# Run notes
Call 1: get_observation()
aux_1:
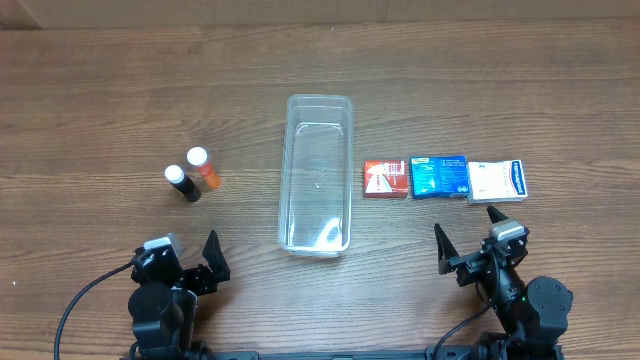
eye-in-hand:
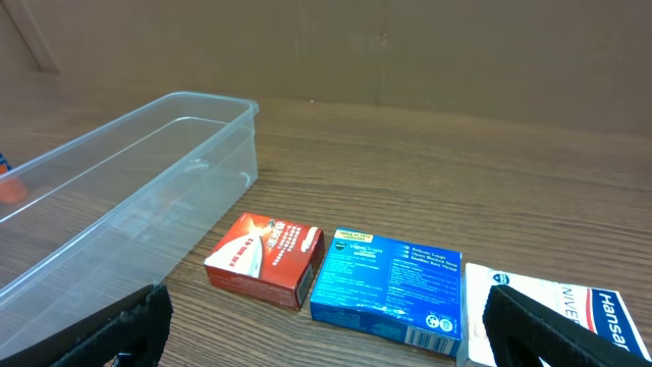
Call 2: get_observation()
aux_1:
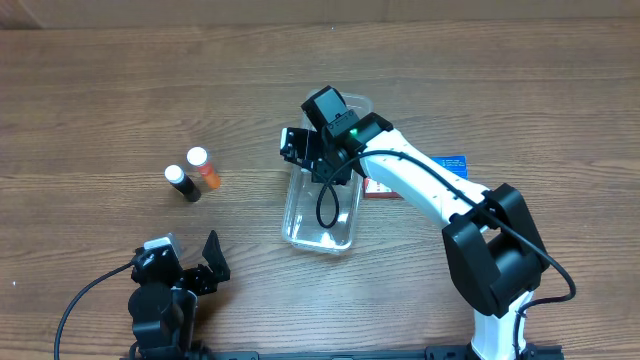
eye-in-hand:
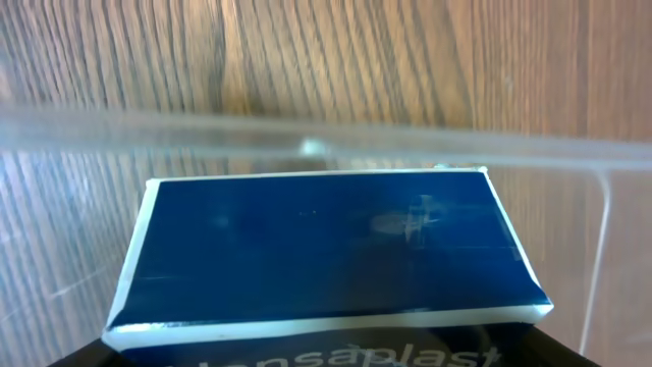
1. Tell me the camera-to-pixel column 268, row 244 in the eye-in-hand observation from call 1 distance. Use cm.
Pixel column 268, row 244 in the eye-in-hand observation from call 1 lies at roughly 30 centimetres from the camera.
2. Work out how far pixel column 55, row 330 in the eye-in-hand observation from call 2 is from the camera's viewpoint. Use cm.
Pixel column 55, row 330 in the eye-in-hand observation from call 2 sits 13 centimetres from the camera.
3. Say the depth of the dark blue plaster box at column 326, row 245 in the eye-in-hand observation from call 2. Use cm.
The z-distance from the camera to the dark blue plaster box at column 326, row 245 in the eye-in-hand observation from call 2 is 6 centimetres.
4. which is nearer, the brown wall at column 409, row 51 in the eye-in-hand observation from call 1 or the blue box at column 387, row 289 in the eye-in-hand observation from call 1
Comparing the brown wall at column 409, row 51 in the eye-in-hand observation from call 1 with the blue box at column 387, row 289 in the eye-in-hand observation from call 1, the nearer to the camera is the blue box.
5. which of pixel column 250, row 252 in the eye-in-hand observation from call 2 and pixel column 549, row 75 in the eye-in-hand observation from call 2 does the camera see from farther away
Of pixel column 250, row 252 in the eye-in-hand observation from call 2 and pixel column 549, row 75 in the eye-in-hand observation from call 2, the one sitting further away is pixel column 549, row 75 in the eye-in-hand observation from call 2.
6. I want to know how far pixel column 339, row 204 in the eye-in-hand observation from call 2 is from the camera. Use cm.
Pixel column 339, row 204 in the eye-in-hand observation from call 2 sits 7 centimetres from the camera.
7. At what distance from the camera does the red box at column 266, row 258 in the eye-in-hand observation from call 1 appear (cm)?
Looking through the camera, the red box at column 266, row 258 in the eye-in-hand observation from call 1 is about 28 centimetres away.
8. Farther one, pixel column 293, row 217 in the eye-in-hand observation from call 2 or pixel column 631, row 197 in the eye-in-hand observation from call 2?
Comparing how far pixel column 293, row 217 in the eye-in-hand observation from call 2 and pixel column 631, row 197 in the eye-in-hand observation from call 2 are from the camera, the farther is pixel column 631, row 197 in the eye-in-hand observation from call 2.
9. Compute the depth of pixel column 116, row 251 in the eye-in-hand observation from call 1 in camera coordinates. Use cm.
The distance between the lens and pixel column 116, row 251 in the eye-in-hand observation from call 1 is 24 centimetres.
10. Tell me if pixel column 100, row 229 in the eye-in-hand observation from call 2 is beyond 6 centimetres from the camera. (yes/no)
Yes.
